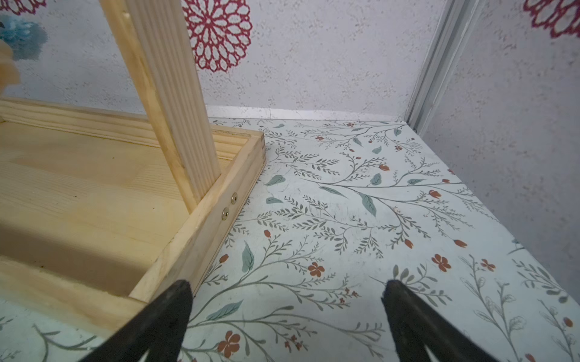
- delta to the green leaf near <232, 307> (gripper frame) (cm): 5 left; 8 down; 5 forward
